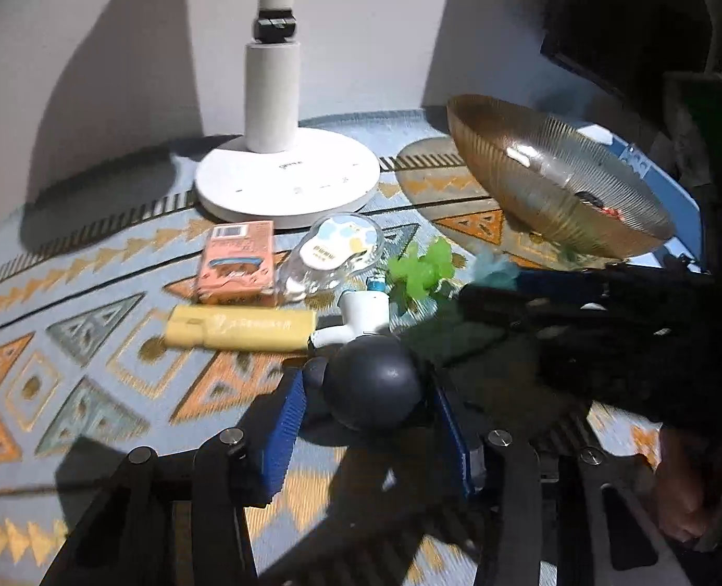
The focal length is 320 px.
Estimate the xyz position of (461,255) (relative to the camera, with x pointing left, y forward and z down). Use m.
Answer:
(-0.072, 0.221, -0.027)

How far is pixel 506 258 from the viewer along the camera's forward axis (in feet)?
0.74

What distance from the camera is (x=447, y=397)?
0.09 metres

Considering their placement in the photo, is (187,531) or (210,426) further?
(210,426)

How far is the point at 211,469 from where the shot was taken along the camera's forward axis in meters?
0.06

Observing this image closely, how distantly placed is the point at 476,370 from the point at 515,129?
1.115 feet

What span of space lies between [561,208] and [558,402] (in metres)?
0.13

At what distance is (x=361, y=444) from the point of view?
130mm

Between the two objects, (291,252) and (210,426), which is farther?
(291,252)

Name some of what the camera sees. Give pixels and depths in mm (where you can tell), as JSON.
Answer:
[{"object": "dark grey rubbery ball", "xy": [372, 382], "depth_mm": 106}, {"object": "white plastic fitting", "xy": [354, 317], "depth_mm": 139}, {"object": "woven blue-and-orange patterned mat", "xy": [86, 331]}, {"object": "ribbed amber glass bowl", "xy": [502, 152]}]

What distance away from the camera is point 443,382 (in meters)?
0.10

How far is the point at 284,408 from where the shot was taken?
0.303ft

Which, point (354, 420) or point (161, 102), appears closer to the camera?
point (354, 420)

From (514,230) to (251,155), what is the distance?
0.24m

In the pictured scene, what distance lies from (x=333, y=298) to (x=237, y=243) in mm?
65

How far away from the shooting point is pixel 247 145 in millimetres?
253

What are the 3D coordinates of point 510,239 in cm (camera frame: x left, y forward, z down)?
(-12.5, 24.4, -4.5)

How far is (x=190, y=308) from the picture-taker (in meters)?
0.15
